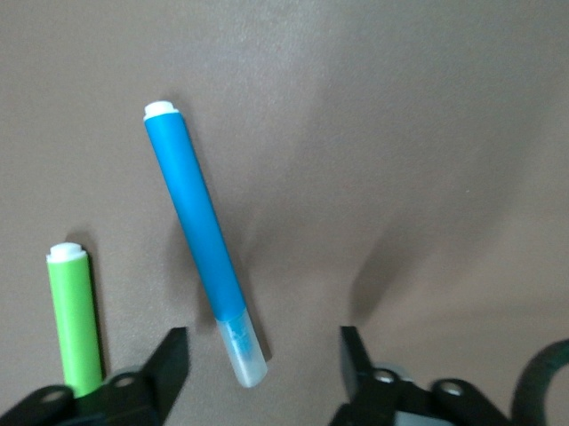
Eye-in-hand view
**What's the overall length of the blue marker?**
13.4 cm.

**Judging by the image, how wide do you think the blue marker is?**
1.5 cm.

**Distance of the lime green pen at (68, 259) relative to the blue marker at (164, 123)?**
7.2 cm.

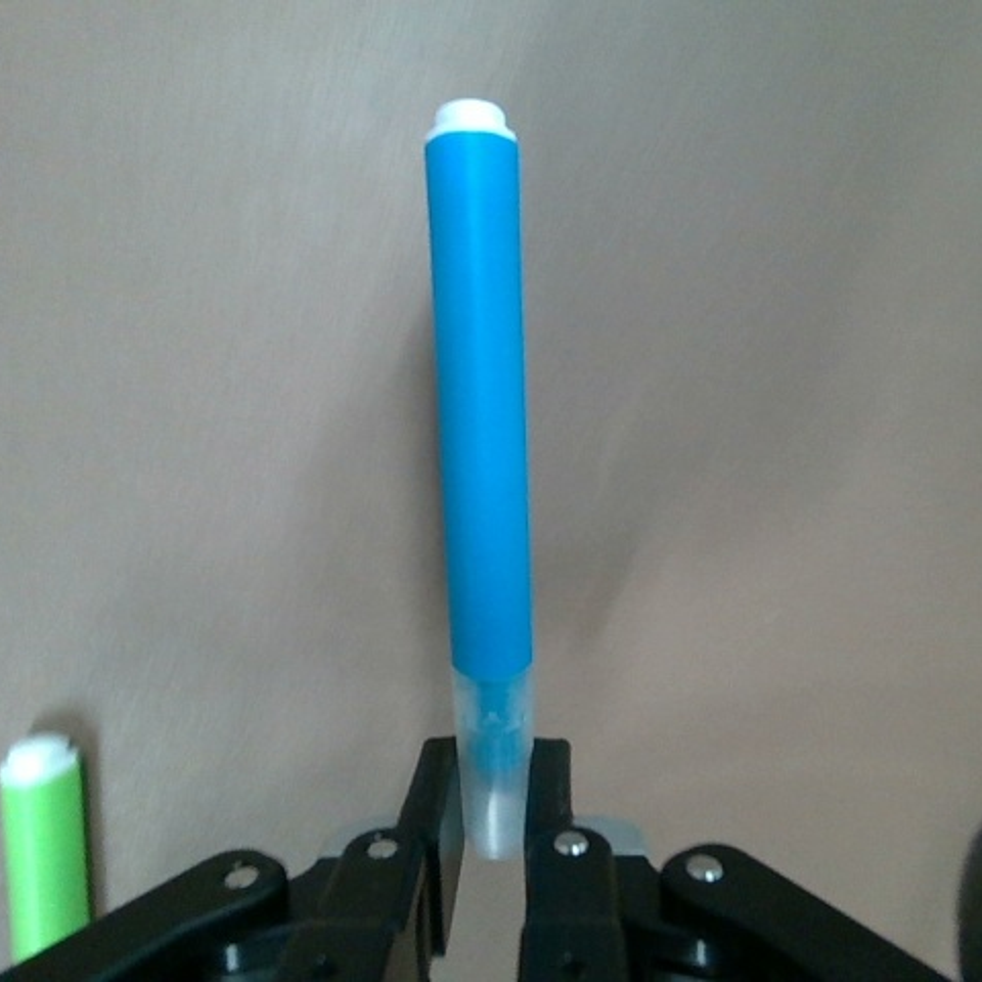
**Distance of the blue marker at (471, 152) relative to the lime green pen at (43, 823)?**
16.8 cm.

